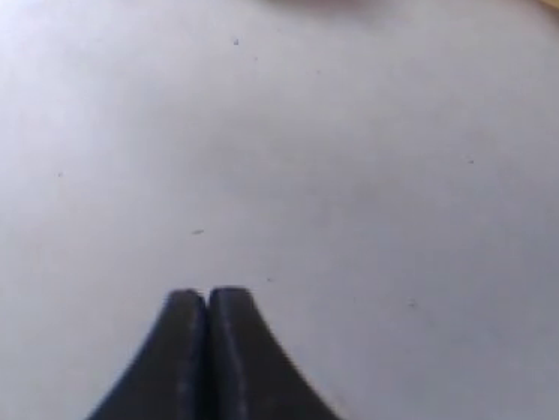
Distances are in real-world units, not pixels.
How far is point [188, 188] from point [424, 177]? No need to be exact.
Somewhere around 4 inches.
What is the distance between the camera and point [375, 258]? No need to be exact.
Its depth is about 13 inches.
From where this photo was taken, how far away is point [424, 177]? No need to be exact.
Estimated at 13 inches.
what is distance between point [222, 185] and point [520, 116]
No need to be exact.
Roughly 5 inches in a straight line.
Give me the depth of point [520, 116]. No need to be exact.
I'd say 13 inches.
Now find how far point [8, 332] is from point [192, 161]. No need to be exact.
roughly 5 inches
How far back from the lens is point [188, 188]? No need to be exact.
Roughly 14 inches from the viewpoint.
